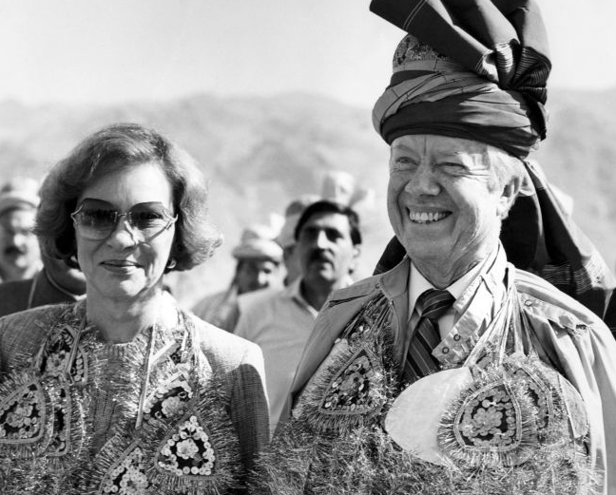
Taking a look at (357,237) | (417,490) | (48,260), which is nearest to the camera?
(417,490)

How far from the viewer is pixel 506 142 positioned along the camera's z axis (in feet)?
9.39

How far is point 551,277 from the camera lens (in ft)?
11.2

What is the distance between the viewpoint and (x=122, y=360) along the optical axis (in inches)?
126

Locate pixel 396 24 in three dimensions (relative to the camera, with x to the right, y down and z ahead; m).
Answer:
(0.24, -0.61, 2.92)

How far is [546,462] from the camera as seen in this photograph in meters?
2.57

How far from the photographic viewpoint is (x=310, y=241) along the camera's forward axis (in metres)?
6.25

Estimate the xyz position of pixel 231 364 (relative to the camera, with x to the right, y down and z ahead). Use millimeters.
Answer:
(-234, 357, 3262)

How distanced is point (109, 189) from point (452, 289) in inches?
42.5

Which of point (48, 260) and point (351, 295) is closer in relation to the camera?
point (351, 295)

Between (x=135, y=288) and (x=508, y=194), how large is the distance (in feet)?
3.68

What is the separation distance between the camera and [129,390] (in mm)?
3121

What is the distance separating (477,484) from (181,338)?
1.08m

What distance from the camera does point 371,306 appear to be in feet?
10.3

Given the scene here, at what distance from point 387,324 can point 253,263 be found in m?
5.44

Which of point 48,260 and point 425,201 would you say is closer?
point 425,201

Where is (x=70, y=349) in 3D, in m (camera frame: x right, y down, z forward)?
(-0.72, 0.31, 3.23)

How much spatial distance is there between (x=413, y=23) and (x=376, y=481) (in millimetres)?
1211

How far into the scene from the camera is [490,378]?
2.71 metres

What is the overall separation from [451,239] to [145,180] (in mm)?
982

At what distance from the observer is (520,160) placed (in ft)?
9.72

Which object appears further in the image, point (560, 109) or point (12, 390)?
point (560, 109)

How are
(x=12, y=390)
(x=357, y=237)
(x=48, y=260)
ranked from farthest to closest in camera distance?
1. (x=357, y=237)
2. (x=48, y=260)
3. (x=12, y=390)
